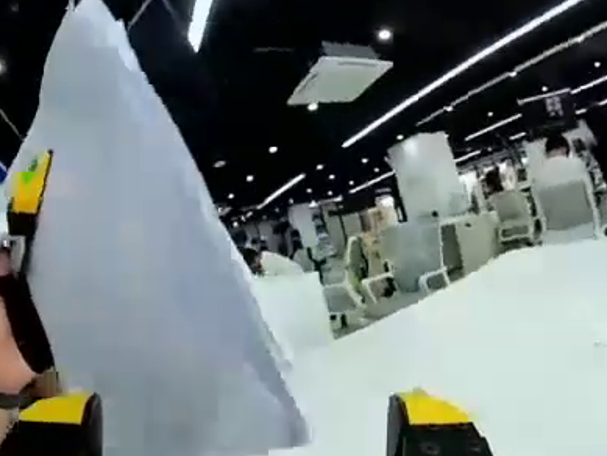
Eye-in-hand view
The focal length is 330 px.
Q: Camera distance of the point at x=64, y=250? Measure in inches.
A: 7.0
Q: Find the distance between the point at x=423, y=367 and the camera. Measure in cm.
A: 38.4
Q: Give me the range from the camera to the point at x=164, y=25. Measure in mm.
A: 596
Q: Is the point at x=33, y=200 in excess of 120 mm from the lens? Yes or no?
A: Yes.
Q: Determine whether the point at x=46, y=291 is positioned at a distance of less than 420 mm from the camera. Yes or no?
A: Yes.
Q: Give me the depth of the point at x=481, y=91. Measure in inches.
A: 185.2
